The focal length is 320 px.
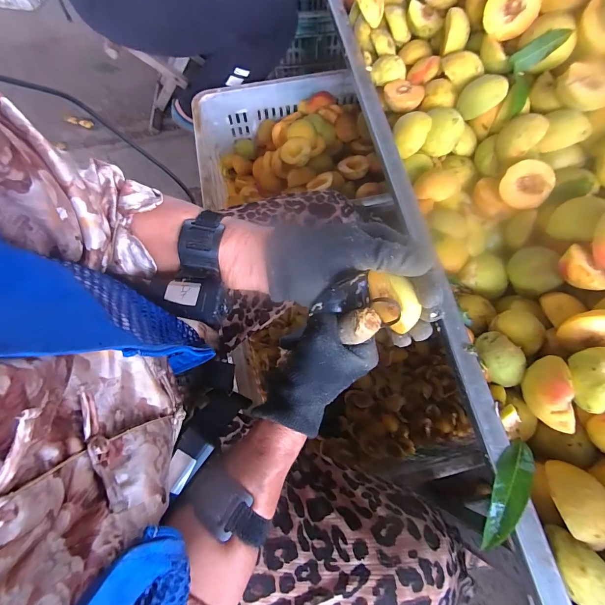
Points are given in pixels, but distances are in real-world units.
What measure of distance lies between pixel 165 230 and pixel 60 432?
0.167m

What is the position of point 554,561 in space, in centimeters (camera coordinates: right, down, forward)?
(19.7, 20.3, 24.7)

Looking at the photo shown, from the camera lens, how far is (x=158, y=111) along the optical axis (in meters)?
1.009

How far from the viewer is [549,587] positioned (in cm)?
24.2

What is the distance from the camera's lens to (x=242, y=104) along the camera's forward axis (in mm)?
718

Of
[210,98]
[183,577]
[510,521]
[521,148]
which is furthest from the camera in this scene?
[210,98]

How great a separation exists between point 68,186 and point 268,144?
2.064 feet

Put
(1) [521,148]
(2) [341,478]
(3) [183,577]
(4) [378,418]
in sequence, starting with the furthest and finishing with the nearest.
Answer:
(4) [378,418] > (1) [521,148] > (2) [341,478] > (3) [183,577]

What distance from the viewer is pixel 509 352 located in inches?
11.90

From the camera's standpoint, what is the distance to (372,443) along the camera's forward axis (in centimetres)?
51.8

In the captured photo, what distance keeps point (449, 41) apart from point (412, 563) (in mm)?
609

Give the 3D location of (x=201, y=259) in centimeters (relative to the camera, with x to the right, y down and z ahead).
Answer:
(-8.9, -3.8, 27.8)

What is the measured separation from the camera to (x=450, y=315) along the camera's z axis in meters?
0.315

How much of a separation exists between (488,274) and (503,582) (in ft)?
1.957

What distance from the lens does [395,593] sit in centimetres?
25.3

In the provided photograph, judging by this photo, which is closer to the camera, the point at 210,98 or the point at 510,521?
the point at 510,521

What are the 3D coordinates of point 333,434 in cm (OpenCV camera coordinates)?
(5.1, 21.9, 52.4)

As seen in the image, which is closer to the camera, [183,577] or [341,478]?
[183,577]

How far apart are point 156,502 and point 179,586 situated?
53 millimetres

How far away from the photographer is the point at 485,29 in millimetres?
406

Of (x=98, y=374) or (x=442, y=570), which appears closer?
(x=98, y=374)

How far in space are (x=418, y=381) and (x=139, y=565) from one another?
1.661ft

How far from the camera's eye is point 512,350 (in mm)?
303
